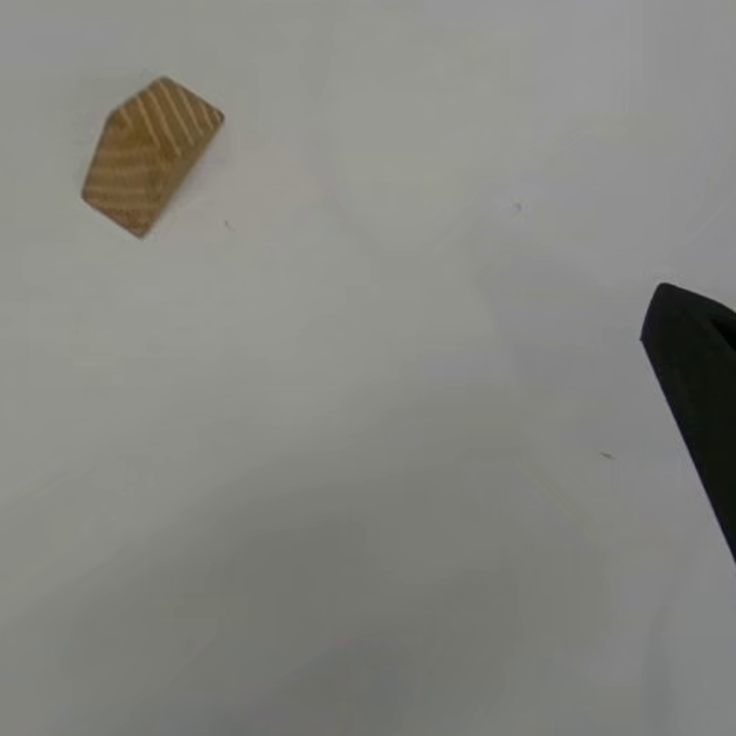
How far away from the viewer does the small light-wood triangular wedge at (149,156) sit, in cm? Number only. 26.1
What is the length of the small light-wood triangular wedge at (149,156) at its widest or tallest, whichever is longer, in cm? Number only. 4.8
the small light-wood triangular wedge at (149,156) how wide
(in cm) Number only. 2.9
